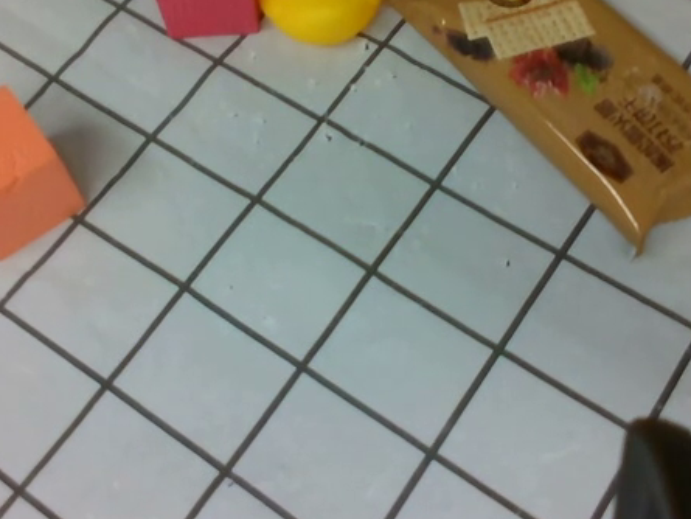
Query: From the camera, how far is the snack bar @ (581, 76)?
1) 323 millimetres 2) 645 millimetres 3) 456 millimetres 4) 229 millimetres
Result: 1)
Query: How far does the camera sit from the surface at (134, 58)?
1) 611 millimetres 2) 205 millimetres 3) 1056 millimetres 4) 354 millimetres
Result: 4)
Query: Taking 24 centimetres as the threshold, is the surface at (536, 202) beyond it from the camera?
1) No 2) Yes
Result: 2)
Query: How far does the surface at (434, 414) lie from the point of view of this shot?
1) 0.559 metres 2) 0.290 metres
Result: 2)
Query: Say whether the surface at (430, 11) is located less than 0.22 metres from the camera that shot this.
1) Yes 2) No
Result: 2)
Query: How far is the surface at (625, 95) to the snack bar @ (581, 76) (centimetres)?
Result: 1.6 centimetres.
